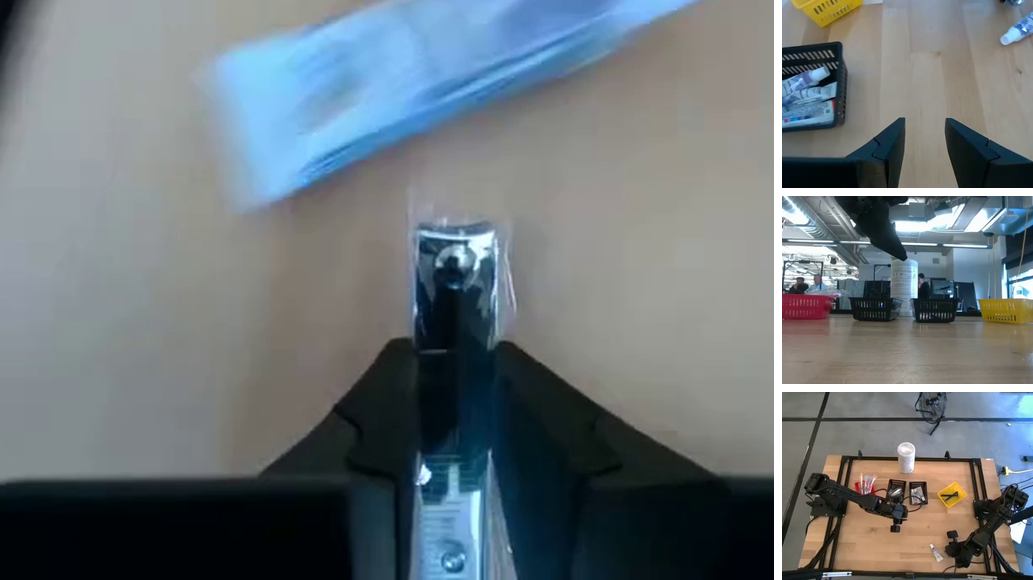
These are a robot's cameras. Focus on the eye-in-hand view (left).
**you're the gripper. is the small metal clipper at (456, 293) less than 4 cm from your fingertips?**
yes

